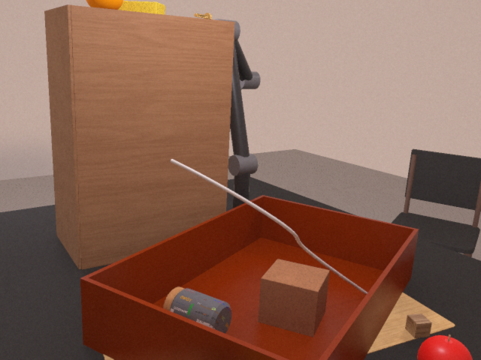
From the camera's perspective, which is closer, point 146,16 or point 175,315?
point 175,315

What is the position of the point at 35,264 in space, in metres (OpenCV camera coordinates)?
(-0.459, 0.190, 1.029)

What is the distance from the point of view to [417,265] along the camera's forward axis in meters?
1.126

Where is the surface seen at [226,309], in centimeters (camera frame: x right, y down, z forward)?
(-2.4, 21.9, 77.7)

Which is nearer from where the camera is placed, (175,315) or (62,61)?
(175,315)

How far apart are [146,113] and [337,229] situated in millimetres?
530

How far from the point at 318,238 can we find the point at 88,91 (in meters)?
0.641

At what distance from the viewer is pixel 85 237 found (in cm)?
100.2

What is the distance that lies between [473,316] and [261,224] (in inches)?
21.29

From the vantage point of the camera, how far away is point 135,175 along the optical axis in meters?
1.031

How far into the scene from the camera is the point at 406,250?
0.929m

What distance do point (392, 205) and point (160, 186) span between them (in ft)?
12.474

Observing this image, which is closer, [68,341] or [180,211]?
[68,341]

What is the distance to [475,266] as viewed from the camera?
1139mm

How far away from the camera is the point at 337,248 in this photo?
1.132 m

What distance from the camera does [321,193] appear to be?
4760 millimetres

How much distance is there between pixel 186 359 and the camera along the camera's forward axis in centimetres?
63.6
